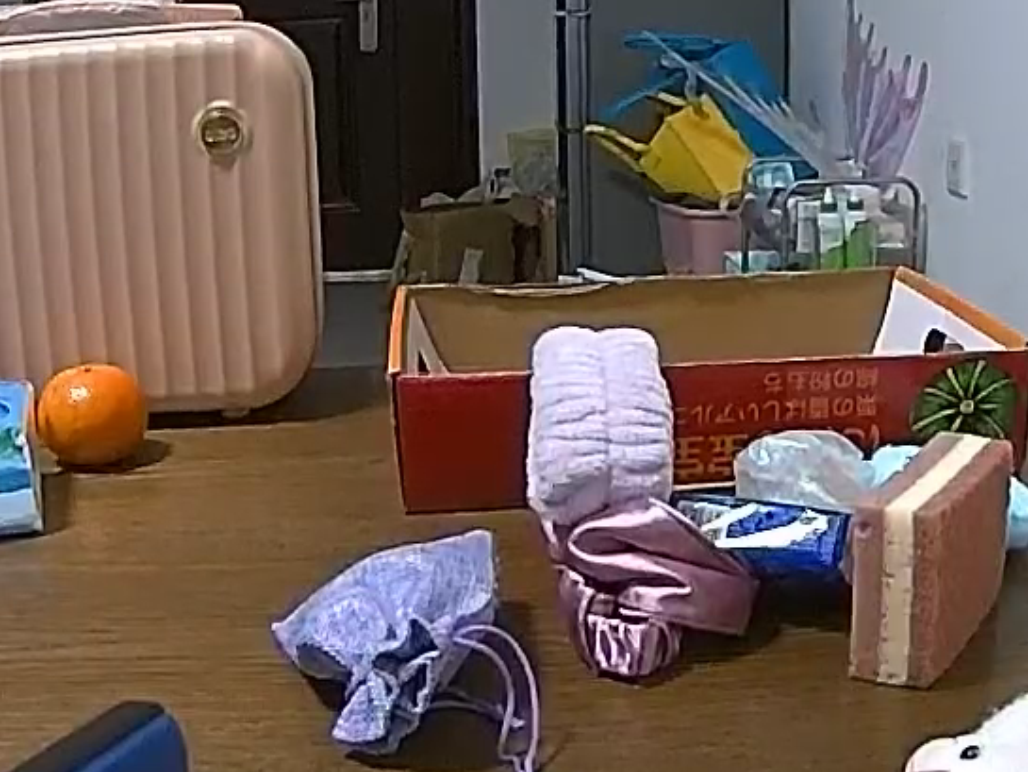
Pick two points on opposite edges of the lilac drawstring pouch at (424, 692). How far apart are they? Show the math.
Actual size ≈ 6.8 cm
Edges: (334, 721), (527, 661)
Size in the image = √((527 − 334)² + (721 − 661)²) = 202 px
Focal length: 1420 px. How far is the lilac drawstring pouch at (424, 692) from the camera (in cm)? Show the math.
Distance from the camera = focal length × actual size ÷ size in the image = 1420 × 6.8 ÷ 202 = 47.8 cm
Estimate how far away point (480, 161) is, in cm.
516.0
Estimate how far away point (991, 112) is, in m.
2.119
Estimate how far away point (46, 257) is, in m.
0.786
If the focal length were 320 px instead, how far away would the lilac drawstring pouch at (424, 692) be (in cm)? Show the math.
Distance from the camera = focal length × actual size ÷ size in the image = 320 × 6.8 ÷ 202 = 10.8 cm
